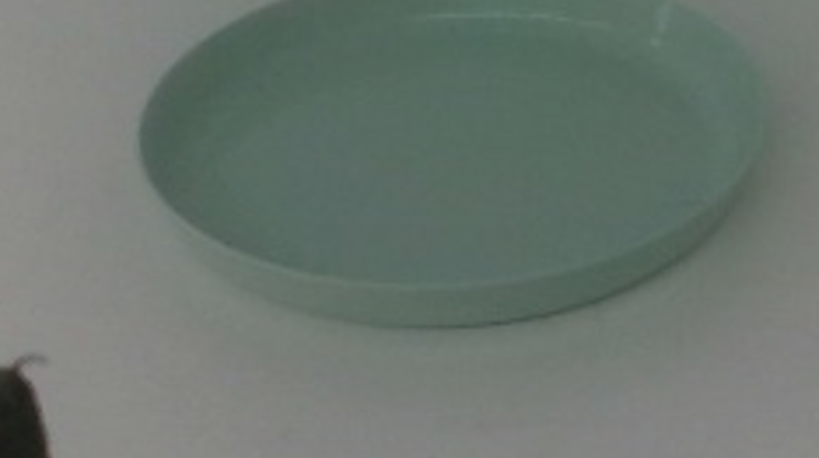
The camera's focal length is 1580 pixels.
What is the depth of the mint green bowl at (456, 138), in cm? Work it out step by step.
True span ~ 17.9 cm
Opposite edges: (141, 145), (757, 145)
Span in the image = 757 - 141 = 616 px
Depth = focal length * true span / span in the image = 1580 * 17.9 / 616 = 45.9 cm
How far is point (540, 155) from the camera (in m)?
0.471
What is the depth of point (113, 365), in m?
0.399
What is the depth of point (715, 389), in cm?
38.1
